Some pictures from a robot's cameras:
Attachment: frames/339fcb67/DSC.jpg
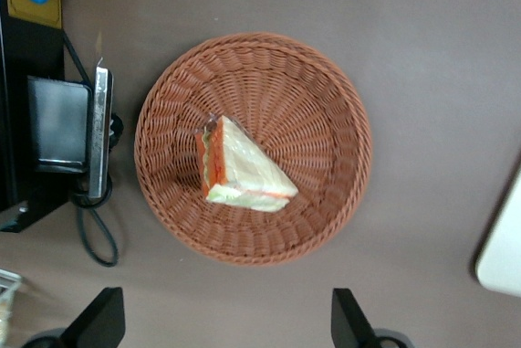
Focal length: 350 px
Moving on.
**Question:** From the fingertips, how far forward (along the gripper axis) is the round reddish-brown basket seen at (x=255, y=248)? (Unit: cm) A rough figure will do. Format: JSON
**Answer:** {"answer_cm": 31}

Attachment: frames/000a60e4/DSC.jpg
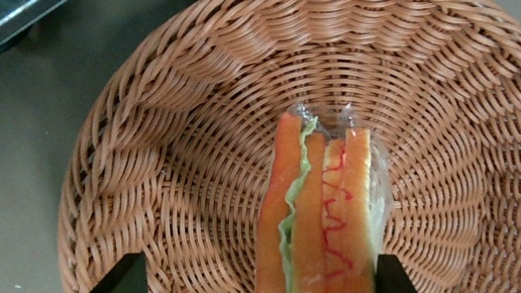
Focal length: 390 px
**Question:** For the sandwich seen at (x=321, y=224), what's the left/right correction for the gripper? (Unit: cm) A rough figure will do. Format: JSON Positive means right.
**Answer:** {"right_cm": 2}

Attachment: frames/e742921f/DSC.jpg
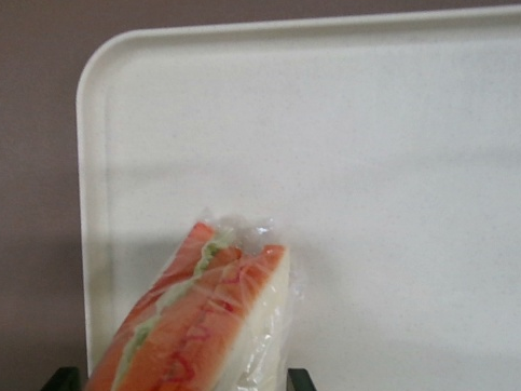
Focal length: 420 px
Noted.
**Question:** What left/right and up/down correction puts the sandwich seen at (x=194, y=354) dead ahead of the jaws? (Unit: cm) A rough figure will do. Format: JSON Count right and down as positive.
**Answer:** {"right_cm": 0, "down_cm": -2}

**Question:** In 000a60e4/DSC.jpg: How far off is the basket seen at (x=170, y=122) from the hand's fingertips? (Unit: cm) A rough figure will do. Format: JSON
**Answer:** {"answer_cm": 10}

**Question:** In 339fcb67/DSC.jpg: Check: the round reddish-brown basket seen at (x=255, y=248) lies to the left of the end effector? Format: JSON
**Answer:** {"answer": false}

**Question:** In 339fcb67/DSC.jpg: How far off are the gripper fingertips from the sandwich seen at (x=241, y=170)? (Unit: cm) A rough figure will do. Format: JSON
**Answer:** {"answer_cm": 24}

